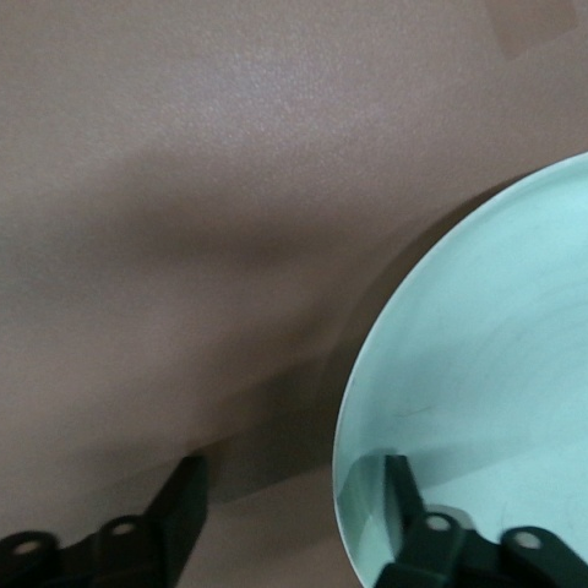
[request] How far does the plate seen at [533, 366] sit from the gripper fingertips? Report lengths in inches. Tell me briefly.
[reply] Something like 3.5 inches.
